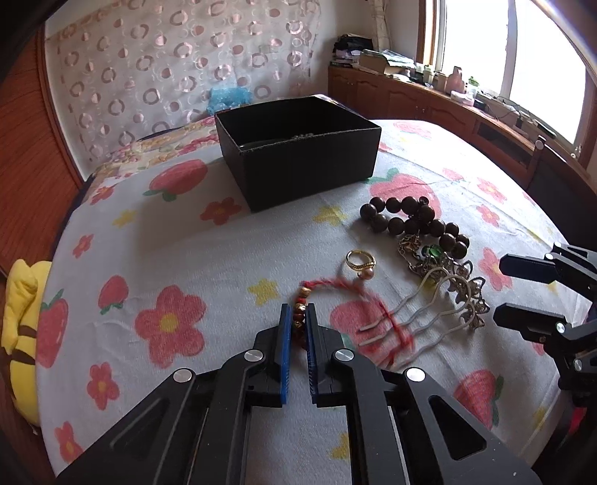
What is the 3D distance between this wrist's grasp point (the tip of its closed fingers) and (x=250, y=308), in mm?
28

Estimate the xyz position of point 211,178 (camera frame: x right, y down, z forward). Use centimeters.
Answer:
(-9.3, -8.1, 22.3)

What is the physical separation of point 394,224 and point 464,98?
142.3 cm

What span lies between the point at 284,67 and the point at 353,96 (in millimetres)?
661

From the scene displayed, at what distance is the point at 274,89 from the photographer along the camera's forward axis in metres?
1.649

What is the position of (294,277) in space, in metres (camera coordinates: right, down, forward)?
(-0.002, 0.015, 0.146)

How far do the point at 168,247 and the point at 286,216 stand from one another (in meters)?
0.100

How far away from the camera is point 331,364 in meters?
0.076

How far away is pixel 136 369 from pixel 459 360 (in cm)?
20.1

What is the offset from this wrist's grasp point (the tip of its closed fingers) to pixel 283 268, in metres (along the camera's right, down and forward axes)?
(-0.009, -0.025, 0.021)

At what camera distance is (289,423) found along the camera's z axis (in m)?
0.092

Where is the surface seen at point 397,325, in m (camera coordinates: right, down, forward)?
(0.060, 0.043, 0.123)

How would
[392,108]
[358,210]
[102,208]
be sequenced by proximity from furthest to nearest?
[392,108] > [102,208] > [358,210]

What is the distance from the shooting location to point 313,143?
0.517 ft

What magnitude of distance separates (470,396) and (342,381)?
3.98 inches

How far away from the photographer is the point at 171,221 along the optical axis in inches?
7.24

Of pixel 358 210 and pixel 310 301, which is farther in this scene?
pixel 358 210

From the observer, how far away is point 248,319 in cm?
12.9

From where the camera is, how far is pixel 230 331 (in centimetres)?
12.4

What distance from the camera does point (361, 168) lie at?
0.199m

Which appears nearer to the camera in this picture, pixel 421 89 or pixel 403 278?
pixel 403 278

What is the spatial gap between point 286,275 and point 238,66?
2080mm

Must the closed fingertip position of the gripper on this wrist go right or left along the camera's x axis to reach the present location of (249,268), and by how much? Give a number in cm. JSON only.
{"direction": "left", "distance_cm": 3.2}

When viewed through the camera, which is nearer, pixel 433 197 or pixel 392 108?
pixel 433 197

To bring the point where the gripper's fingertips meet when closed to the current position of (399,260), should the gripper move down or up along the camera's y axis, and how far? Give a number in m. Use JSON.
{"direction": "up", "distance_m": 0.030}

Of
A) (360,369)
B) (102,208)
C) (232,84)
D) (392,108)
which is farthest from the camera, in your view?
(232,84)

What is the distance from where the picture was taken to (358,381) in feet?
0.205
